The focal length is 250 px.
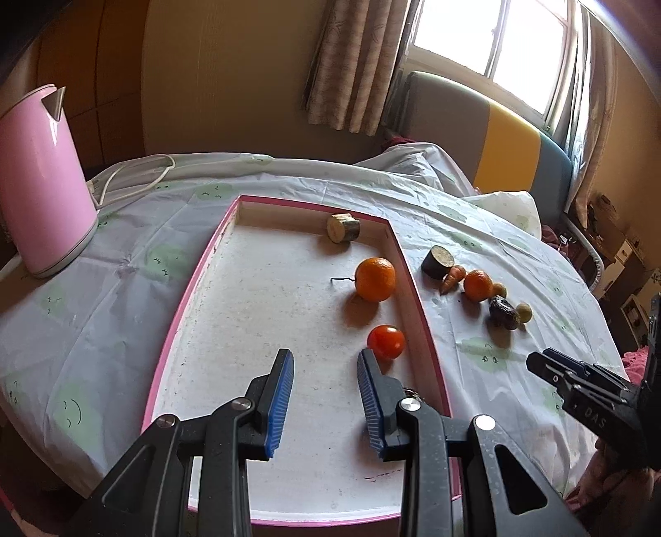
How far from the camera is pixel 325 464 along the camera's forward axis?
131 millimetres

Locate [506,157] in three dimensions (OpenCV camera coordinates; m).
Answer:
(0.855, -0.618, 0.851)

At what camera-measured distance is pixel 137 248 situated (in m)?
0.229

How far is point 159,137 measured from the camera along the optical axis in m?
1.099

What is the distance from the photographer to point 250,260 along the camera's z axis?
0.792ft

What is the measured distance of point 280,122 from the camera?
3.432ft

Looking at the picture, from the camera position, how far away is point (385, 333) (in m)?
0.184

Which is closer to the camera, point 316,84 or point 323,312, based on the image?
point 323,312

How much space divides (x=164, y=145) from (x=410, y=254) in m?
1.603

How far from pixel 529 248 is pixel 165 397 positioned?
2.110ft

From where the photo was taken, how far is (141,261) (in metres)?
0.216

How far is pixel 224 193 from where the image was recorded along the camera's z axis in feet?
1.068

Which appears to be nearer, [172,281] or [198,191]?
[172,281]

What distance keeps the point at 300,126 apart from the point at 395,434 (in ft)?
4.266

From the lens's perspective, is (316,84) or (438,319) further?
(316,84)

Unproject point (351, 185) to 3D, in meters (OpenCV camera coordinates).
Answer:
(0.044, -0.167, 0.390)

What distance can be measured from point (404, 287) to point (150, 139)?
1.724 metres

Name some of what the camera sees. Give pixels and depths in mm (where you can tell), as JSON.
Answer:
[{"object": "padded headboard", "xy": [508, 141], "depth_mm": 802}, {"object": "pink kettle", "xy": [41, 186]}, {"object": "pink-rimmed tray", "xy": [198, 281], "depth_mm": 187}, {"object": "pale wood-like stub", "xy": [343, 226], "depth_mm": 268}, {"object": "tomato", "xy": [385, 342], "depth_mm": 181}]
